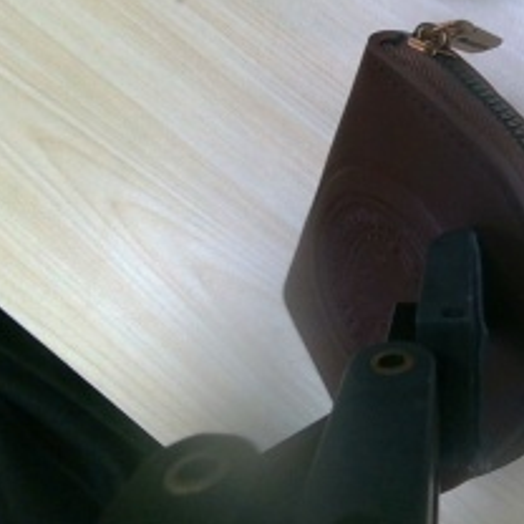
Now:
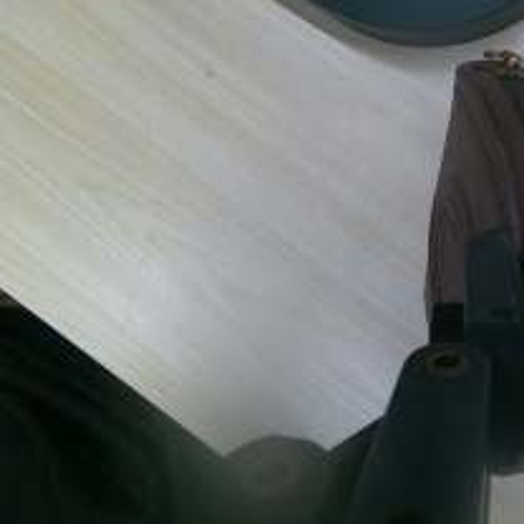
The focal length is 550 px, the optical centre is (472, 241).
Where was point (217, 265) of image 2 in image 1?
[190, 241]
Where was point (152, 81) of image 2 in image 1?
[113, 9]
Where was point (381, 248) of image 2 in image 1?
hidden
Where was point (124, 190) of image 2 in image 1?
[82, 145]
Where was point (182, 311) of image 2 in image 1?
[149, 295]
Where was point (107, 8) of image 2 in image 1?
out of view
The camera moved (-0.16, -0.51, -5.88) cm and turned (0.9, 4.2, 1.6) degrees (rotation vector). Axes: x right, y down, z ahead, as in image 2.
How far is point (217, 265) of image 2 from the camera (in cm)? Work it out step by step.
In image 1: (190, 241)
Lens distortion: small
With the camera's turn undone = (190, 241) rotated by (-0.9, -4.2, -1.6) degrees = (137, 259)
Shift in x = 137 - 217 = -80 px
Pixels from centre = 137 - 472 = -335 px
Depth = (focal length * move right - pixels from centre * move ahead) / shift = (550 * (-0.16) - (-335) * (-5.88)) / (-80) = (-88 - 1969.8) / (-80) = -2057.8 / (-80) = 25.7 cm
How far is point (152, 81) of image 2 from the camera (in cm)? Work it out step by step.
In image 1: (113, 9)
Lens distortion: small
With the camera's turn undone = (113, 9) rotated by (-0.9, -4.2, -1.6) degrees = (48, 18)
Shift in x = 48 - 152 = -104 px
Pixels from centre = 48 - 472 = -424 px
Depth = (focal length * move right - pixels from centre * move ahead) / shift = (550 * (-0.16) - (-424) * (-5.88)) / (-104) = (-88 - 2493.12) / (-104) = -2581.12 / (-104) = 24.8 cm
